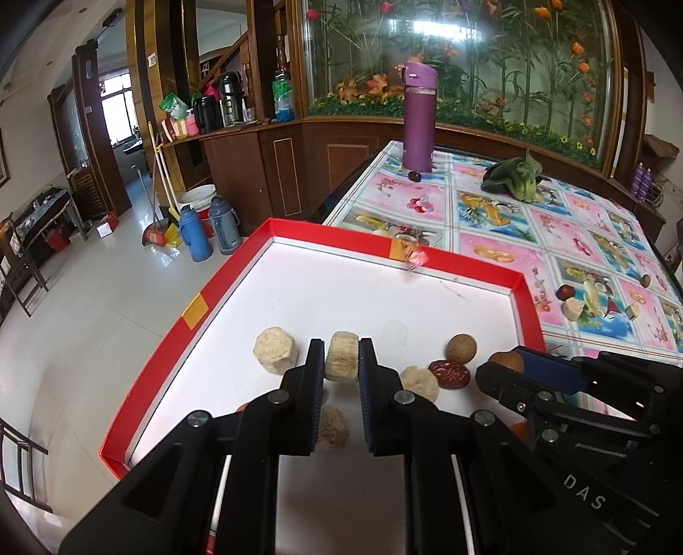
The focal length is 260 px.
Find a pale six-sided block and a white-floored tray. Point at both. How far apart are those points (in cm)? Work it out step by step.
Pale six-sided block: pixel (275, 350), depth ≈ 14.9 cm
White-floored tray: pixel (145, 387), depth ≈ 12.9 cm
Difference across the image ≈ 9.6 cm
Depth difference = 14.9 - 12.9 = 2.0 cm
Total distance = √(difference across the image² + depth difference²) = √(9.6² + 2.0²) = 9.8 cm
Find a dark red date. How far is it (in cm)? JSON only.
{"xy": [449, 372], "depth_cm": 15.0}
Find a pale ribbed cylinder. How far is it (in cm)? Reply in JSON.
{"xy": [341, 357], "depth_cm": 11.0}
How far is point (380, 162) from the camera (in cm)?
47.4
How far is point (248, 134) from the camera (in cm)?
116.0
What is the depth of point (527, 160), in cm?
33.6
